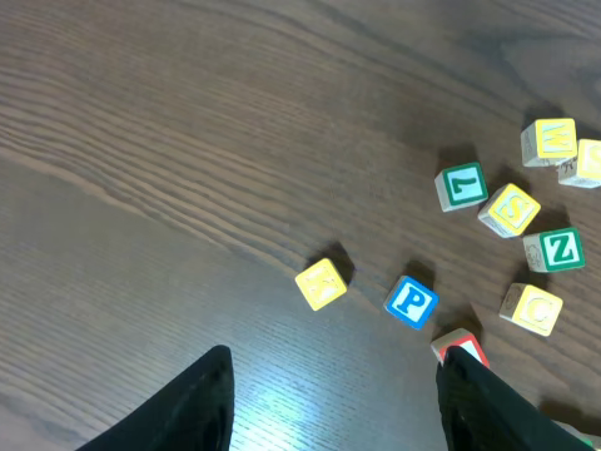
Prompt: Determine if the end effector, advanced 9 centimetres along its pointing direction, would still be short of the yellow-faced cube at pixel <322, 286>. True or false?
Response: True.

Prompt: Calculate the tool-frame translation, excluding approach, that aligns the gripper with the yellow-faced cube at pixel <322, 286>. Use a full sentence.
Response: To center the yellow-faced cube at pixel <322, 286> on the tool axis, the gripper moves 0.7 centimetres to the left and 10.6 centimetres down.

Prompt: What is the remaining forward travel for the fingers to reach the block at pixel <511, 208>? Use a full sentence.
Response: The along-axis distance from the fingertips to the block at pixel <511, 208> works out to 21.3 centimetres.

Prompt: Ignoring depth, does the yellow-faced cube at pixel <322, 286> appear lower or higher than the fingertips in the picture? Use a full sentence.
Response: In the picture, the yellow-faced cube at pixel <322, 286> appears higher than the fingertips.

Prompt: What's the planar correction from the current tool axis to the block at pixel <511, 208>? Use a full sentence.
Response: To line the gripper up with the block at pixel <511, 208> in its own frame, it should move 13.7 centimetres to the right and 5.2 centimetres down.

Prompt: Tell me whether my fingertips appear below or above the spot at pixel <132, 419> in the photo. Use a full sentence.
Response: In the photo, the fingertips are above the spot at pixel <132, 419>.

